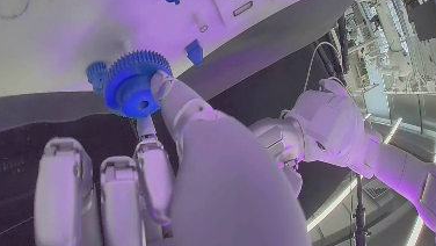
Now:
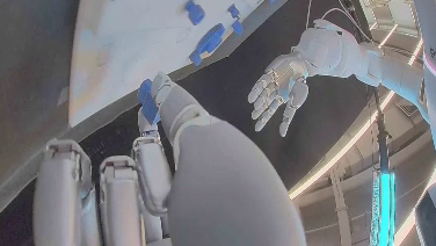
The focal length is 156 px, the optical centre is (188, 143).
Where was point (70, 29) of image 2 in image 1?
moved
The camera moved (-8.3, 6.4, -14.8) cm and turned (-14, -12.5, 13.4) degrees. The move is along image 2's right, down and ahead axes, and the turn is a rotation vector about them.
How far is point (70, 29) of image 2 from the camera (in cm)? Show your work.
Match in image 1: it moved, so can't triangulate
Estimated depth ≈ 6.5 cm
